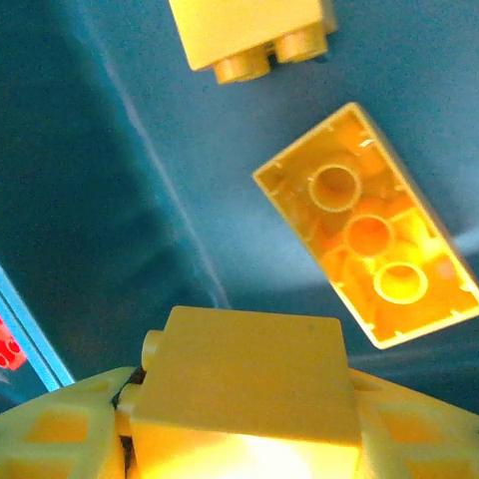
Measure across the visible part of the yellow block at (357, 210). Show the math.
Physical size ≈ 6.4 cm
Edge pixels: (303, 136), (442, 328)
Size in pixels = sqrt((442 - 303)^2 + (328 - 136)^2) = 237 px
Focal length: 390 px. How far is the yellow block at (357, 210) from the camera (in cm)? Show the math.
Depth = focal length * physical size / size in pixels = 390 * 6.4 / 237 = 10.5 cm
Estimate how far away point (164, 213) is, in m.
0.144
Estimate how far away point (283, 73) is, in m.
0.115
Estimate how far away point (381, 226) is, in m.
0.104
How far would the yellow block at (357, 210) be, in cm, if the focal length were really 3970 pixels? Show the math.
Depth = focal length * physical size / size in pixels = 3970 * 6.4 / 237 = 107.2 cm
